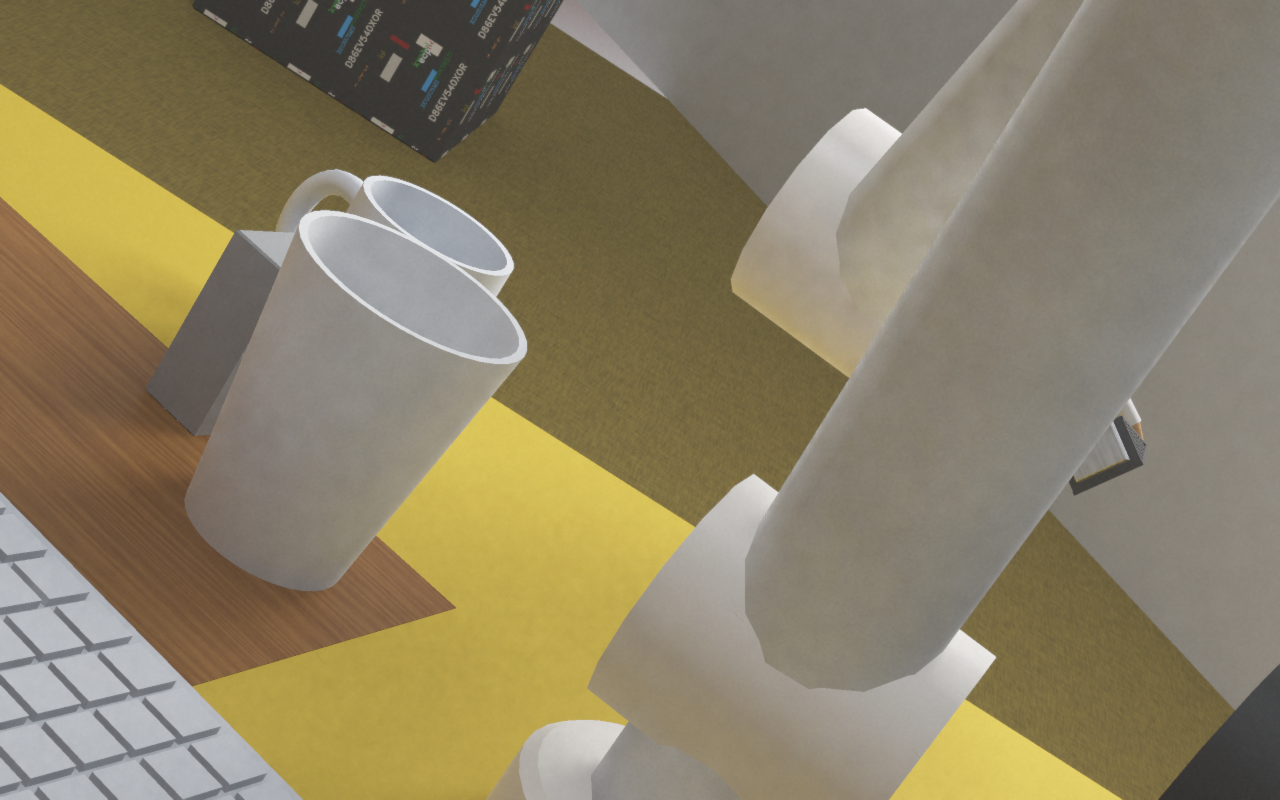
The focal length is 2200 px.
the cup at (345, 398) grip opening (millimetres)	71
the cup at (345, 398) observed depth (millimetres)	681
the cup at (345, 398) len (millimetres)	124
